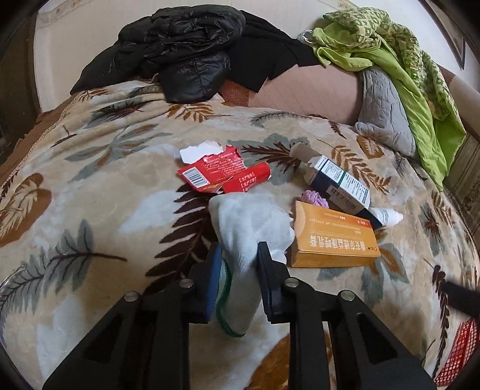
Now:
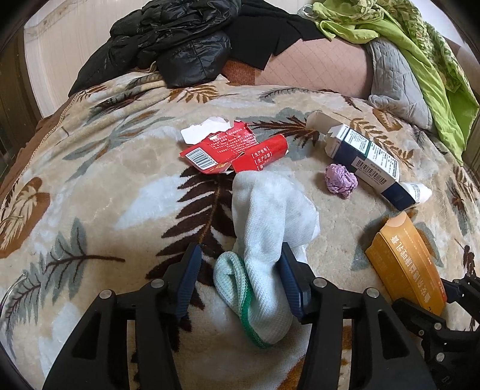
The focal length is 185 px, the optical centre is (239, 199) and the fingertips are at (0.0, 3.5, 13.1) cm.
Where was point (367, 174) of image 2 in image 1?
[340, 200]
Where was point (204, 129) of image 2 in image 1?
[199, 151]
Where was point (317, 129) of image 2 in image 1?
[299, 157]
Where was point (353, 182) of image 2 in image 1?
[325, 207]
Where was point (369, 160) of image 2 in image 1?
[341, 188]
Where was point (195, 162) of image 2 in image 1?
[190, 180]
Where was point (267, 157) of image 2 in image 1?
[251, 182]
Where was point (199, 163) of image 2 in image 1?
[193, 181]
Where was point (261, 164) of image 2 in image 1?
[246, 187]
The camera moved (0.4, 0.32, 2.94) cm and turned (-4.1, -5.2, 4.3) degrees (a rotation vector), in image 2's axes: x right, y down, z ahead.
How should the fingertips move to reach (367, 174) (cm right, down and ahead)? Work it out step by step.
Same point in image 1: (340, 200)
Lens distortion: too large to triangulate
Estimated depth ≈ 15.4 cm
Right of the camera ≈ 13.1 cm
Down from the camera ≈ -2.6 cm
Offset = (right, down, depth) − fingertips = (13.1, -2.6, 15.4) − (0.0, 3.5, 13.1) = (13.1, -6.1, 2.3) cm
Between the fingers? no
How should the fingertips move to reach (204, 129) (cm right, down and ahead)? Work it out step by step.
Same point in image 1: (199, 151)
Lens distortion: too large to triangulate
Estimated depth ≈ 18.0 cm
Right of the camera ≈ -3.6 cm
Down from the camera ≈ -7.3 cm
Offset = (right, down, depth) − fingertips = (-3.6, -7.3, 18.0) − (0.0, 3.5, 13.1) = (-3.6, -10.8, 4.9) cm
Between the fingers? no
